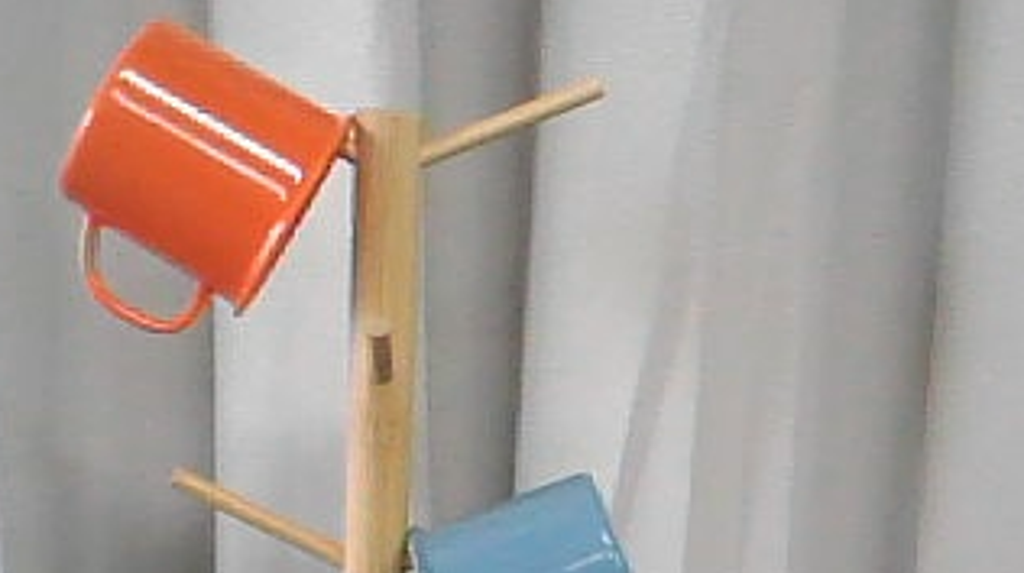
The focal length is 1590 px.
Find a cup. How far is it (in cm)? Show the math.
Position in the image: (202, 153)
Opposite edges: (80, 133), (285, 245)
Span in the image = sqrt((285 - 80)^2 + (245 - 133)^2) = 234 px
Real span: about 6.8 cm
Distance = focal length * real span / span in the image = 1590 * 6.8 / 234 = 46.2 cm
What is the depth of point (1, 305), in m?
0.676
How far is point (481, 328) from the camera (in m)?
0.713
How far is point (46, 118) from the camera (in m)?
0.669
